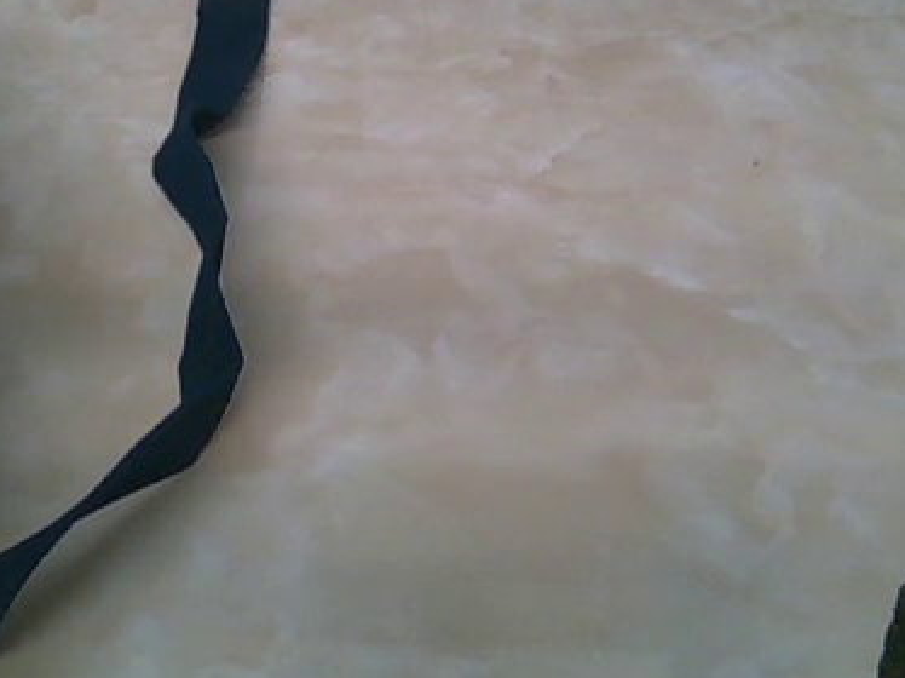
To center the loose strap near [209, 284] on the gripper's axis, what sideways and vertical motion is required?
5.2 cm left, then 3.5 cm down
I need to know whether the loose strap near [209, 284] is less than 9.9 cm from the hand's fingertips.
no
